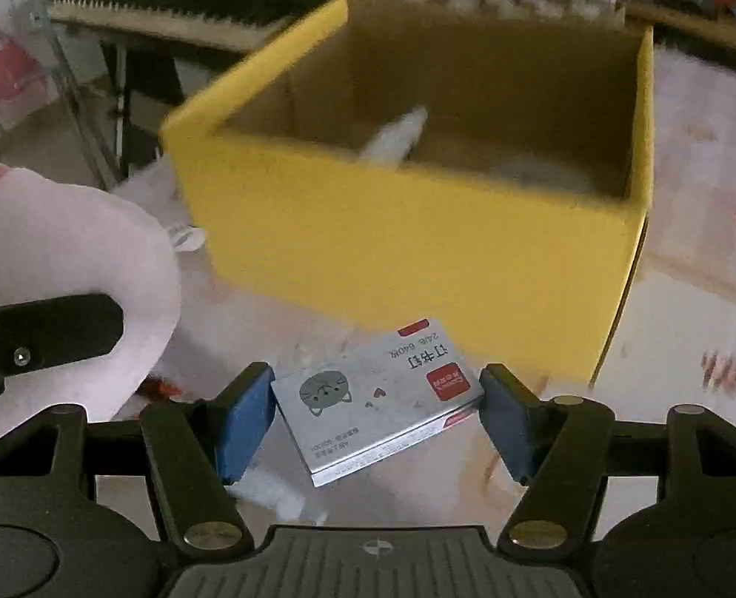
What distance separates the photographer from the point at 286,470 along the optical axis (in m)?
0.268

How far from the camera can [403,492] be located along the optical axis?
9.82 inches

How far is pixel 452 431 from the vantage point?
26.7cm

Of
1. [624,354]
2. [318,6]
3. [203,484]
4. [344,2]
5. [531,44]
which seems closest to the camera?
[203,484]

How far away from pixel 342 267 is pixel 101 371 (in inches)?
5.98

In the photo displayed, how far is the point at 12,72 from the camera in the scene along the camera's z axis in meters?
1.952

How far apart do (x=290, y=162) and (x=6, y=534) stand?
209 mm

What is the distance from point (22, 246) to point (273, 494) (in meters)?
0.172

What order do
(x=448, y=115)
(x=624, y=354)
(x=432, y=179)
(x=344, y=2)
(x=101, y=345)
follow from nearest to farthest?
(x=101, y=345) → (x=432, y=179) → (x=624, y=354) → (x=344, y=2) → (x=448, y=115)

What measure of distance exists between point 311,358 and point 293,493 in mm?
78

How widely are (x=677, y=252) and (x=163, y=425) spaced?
34.4cm

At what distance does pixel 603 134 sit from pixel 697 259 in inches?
4.51

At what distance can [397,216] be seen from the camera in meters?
0.237

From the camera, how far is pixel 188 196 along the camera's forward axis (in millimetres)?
294

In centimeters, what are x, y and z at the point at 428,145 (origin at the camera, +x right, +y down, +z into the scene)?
(4.8, -12.3, 42.9)

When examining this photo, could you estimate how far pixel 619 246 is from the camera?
0.198 m

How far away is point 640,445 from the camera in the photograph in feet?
0.273

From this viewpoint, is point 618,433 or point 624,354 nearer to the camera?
point 618,433

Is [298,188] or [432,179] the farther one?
[298,188]

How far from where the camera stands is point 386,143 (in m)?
0.380

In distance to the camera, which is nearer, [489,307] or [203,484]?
[203,484]

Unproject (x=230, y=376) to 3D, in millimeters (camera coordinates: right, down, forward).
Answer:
(-77, 44, 304)

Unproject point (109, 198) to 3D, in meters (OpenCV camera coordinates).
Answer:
(-0.079, -0.029, 0.154)
